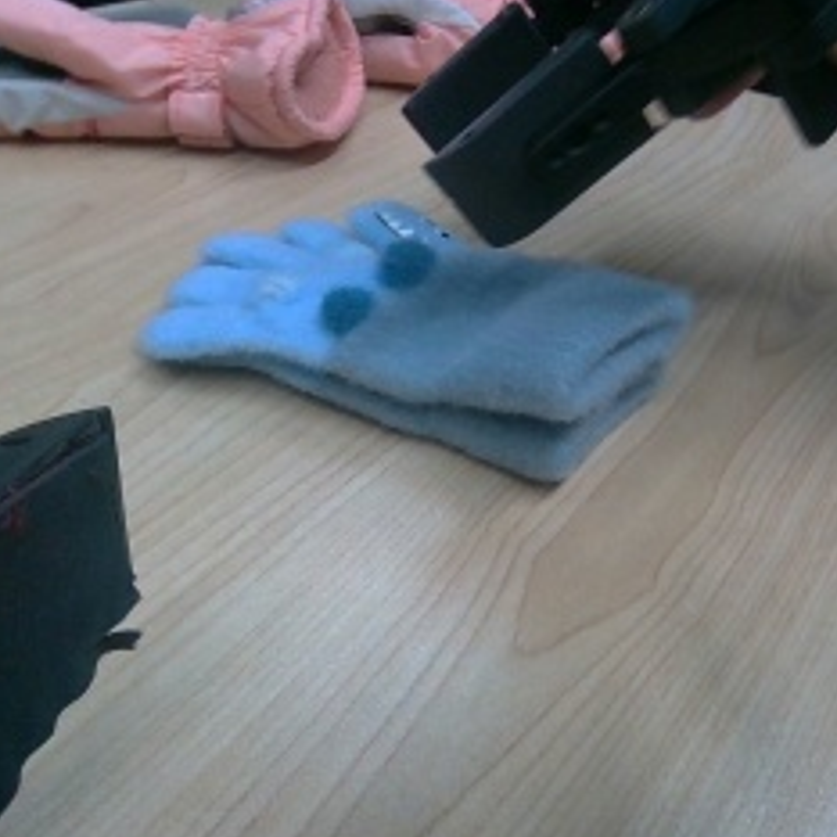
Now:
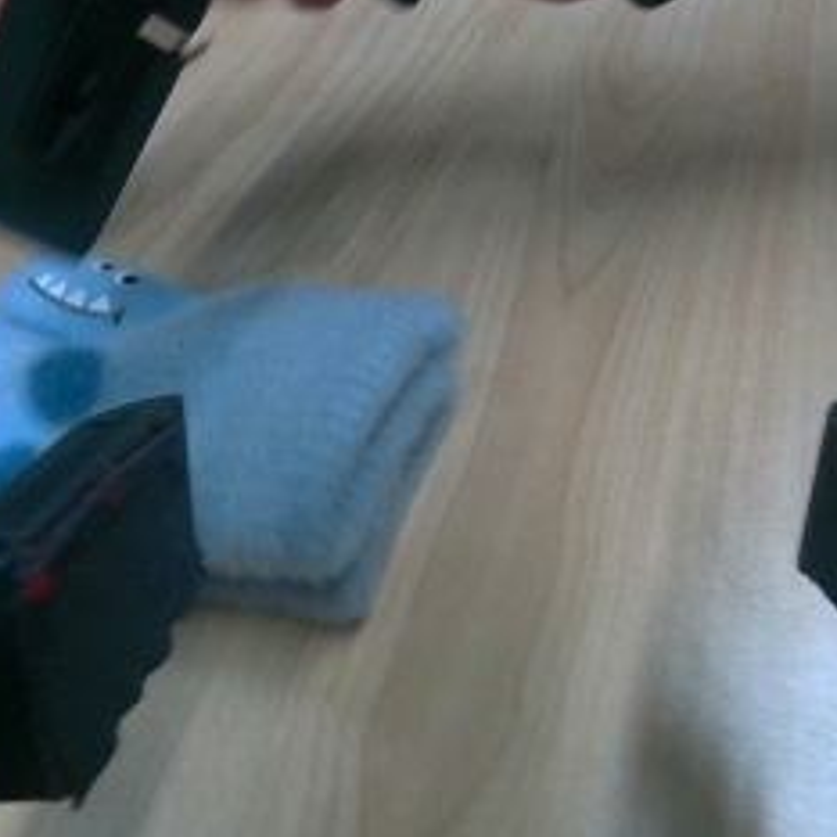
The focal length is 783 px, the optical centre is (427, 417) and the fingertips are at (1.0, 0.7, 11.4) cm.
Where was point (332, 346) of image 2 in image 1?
[598, 294]
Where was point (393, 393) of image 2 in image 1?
[632, 334]
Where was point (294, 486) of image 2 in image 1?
[557, 348]
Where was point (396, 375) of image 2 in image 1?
[635, 328]
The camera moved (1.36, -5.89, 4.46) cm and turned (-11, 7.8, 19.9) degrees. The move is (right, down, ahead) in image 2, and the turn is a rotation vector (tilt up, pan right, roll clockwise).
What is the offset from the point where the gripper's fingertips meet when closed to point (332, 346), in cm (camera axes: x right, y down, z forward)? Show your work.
Same point in image 1: (598, 294)
Lens distortion: small
With the camera's turn undone = (598, 294) rotated by (11, -7.8, -19.9) degrees = (417, 104)
Disparity in y = 104 − 346 = -242 px
Pixels from centre = 104 − 417 = -313 px
Depth = (focal length × move down − pixels from centre × move ahead) / disparity = (783 × (-5.89) − (-313) × 4.46) / (-242) = (-4611.87 − (-1395.98)) / (-242) = -3215.89 / (-242) = 13.3 cm
Right of the camera = (x − centre x) × depth / focal length = (332 − 427) × 13.3 / 783 = -1.6 cm
Down from the camera = (y − centre y) × depth / focal length = (346 − 417) × 13.3 / 783 = -1.2 cm
From the fingertips = (right, down, depth) − fingertips = (-1.6, -1.2, 13.3) − (1.0, 0.7, 11.4) = (-2.6, -1.9, 1.9) cm
Between the fingers? no
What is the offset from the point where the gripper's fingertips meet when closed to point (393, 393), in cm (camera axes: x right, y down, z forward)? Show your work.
Same point in image 1: (632, 334)
Lens distortion: small
With the camera's turn undone = (632, 334) rotated by (11, -7.8, -19.9) degrees = (463, 134)
Disparity in y = 134 − 393 = -259 px
Pixels from centre = 134 − 417 = -283 px
Depth = (focal length × move down − pixels from centre × move ahead) / disparity = (783 × (-5.89) − (-283) × 4.46) / (-259) = (-4611.87 − (-1262.18)) / (-259) = -3349.69 / (-259) = 12.9 cm
Right of the camera = (x − centre x) × depth / focal length = (393 − 427) × 12.9 / 783 = -0.6 cm
Down from the camera = (y − centre y) × depth / focal length = (393 − 417) × 12.9 / 783 = -0.4 cm
From the fingertips = (right, down, depth) − fingertips = (-0.6, -0.4, 12.9) − (1.0, 0.7, 11.4) = (-1.6, -1.1, 1.5) cm
Between the fingers? no
